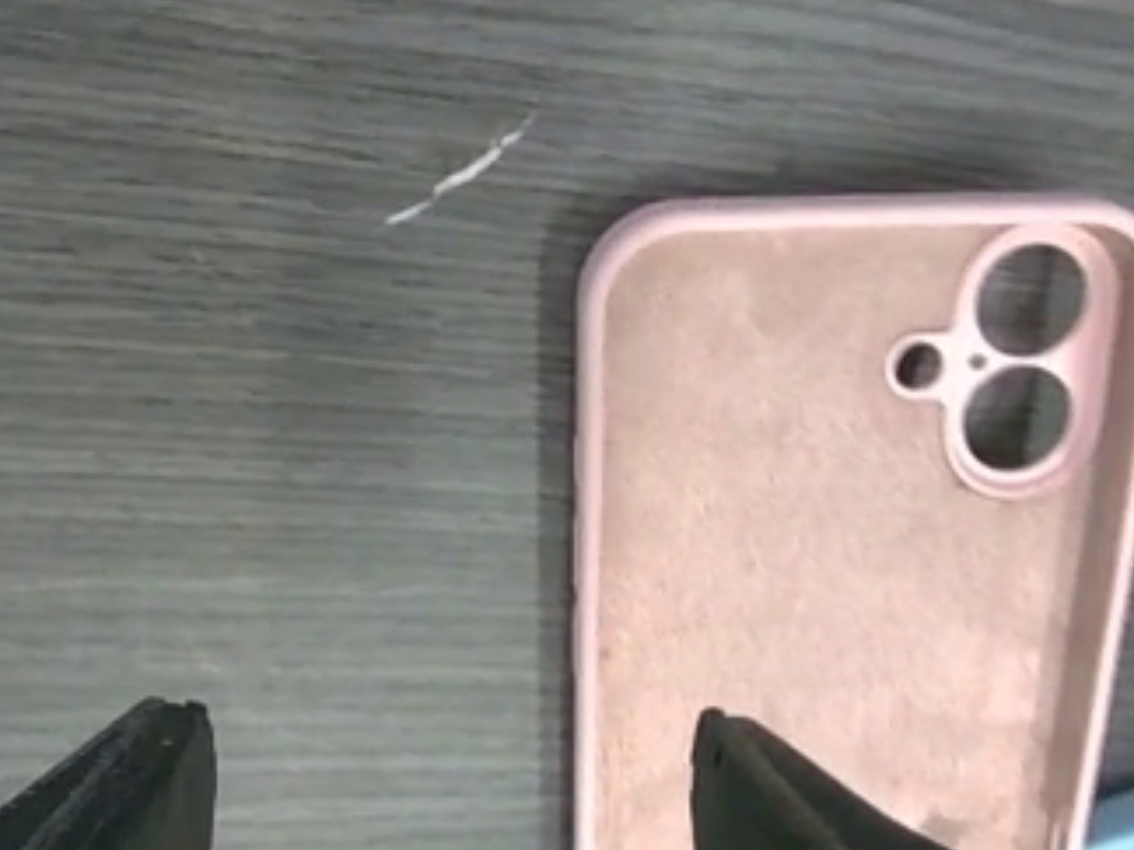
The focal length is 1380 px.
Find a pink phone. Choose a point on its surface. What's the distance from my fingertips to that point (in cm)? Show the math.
Where the fingertips would meet: pixel (448, 743), depth ≈ 14.9 cm
Pink phone: pixel (869, 418), depth ≈ 20.2 cm
Ahead = object depth - fingertip depth = 20.2 - 14.9 = 5.3 cm
Right of the fingertips ≈ 6.1 cm
Down from the fingertips ≈ -4.1 cm
Distance = sqrt(ahead^2 + right^2 + down^2) = sqrt(5.3^2 + 6.1^2 + (-4.1)^2) = 9.1 cm
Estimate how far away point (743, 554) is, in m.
0.210
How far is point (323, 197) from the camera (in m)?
0.183
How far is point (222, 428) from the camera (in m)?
0.192
